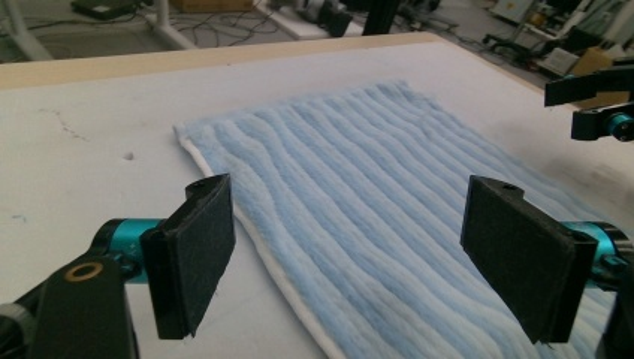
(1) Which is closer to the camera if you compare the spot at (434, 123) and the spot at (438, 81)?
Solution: the spot at (434, 123)
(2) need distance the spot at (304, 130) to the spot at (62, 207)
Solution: 15.8 cm
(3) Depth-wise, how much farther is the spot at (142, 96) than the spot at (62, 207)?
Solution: 8.0 cm
